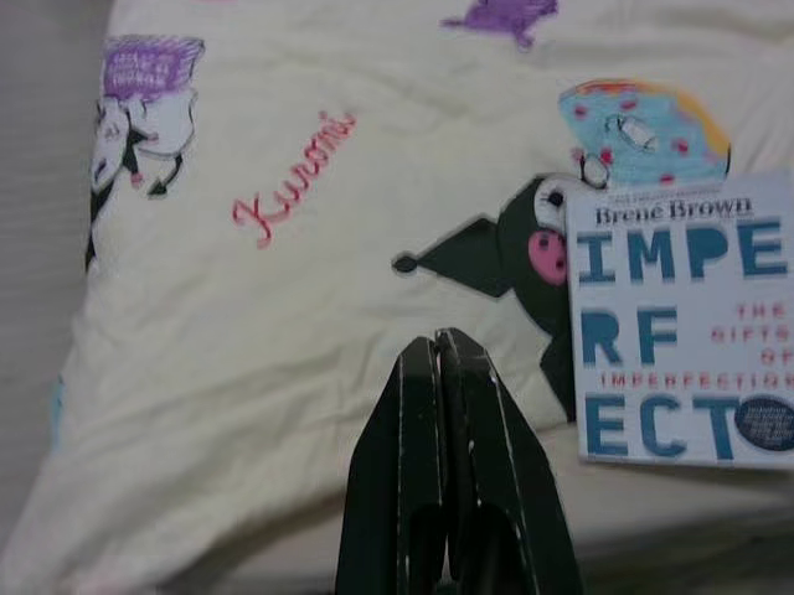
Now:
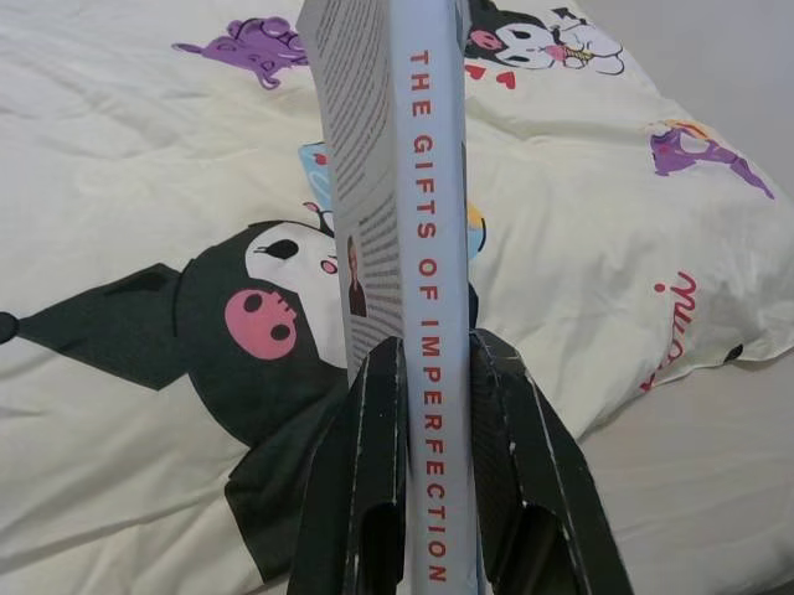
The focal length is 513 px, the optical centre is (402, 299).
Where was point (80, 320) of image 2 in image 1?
[442, 256]
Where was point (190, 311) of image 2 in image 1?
[504, 245]
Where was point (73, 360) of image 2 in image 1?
[449, 280]
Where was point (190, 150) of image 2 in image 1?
[477, 119]
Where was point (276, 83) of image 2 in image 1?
[527, 40]
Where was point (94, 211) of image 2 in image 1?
[429, 178]
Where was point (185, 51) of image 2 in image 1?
[450, 27]
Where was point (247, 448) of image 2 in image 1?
[551, 338]
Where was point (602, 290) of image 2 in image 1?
out of view
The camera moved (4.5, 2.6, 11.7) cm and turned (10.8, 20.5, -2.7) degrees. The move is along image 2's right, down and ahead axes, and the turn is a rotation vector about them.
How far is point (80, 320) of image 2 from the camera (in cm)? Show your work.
Match in image 1: (442, 256)
Lens distortion: small
Corrected for the turn = (442, 256) rotated by (-10.8, -20.5, 2.7) degrees = (254, 352)
Disparity in x = 254 − 80 = 174 px
Pixels from centre = 254 − 402 = -148 px
Depth = (focal length × move right − pixels from centre × move ahead) ÷ disparity = (513 × 4.5 − (-148) × 11.7) ÷ 174 = (2308.5 − (-1731.6)) ÷ 174 = 4040.1 ÷ 174 = 23.2 cm
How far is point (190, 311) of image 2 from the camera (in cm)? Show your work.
Match in image 1: (504, 245)
Lens distortion: small
Corrected for the turn = (504, 245) rotated by (-10.8, -20.5, 2.7) degrees = (318, 344)
Disparity in x = 318 − 190 = 128 px
Pixels from centre = 318 − 402 = -84 px
Depth = (focal length × move right − pixels from centre × move ahead) ÷ disparity = (513 × 4.5 − (-84) × 11.7) ÷ 128 = (2308.5 − (-982.8)) ÷ 128 = 3291.3 ÷ 128 = 25.7 cm
